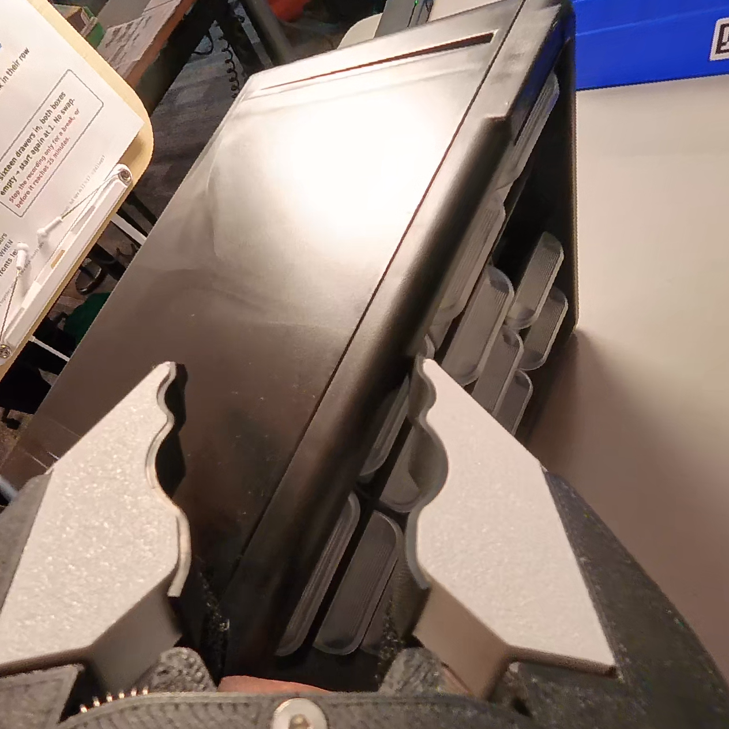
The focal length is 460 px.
Give me the range from the camera to the black cabinet @ x=314, y=252. Report lengths in cm. Return JSON.
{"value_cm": 17.2}
How far does the surface at x=128, y=472 lie from the point of view of this shot in cm? Return JSON.
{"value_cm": 8.3}
Determine whether the surface at x=680, y=327 is positioned at a distance of less than 16 centimeters from the camera. Return JSON.
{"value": false}
Okay, the surface at x=653, y=454 versus the surface at x=397, y=95: which one's closer to the camera? Return JSON.
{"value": "surface at x=397, y=95"}
Check whether the surface at x=21, y=344 lies at a greater depth than the surface at x=122, y=423. Return JSON.
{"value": true}
How far into the scene is the surface at x=36, y=104, counting from the camera in cm? Return JSON.
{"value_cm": 37.3}
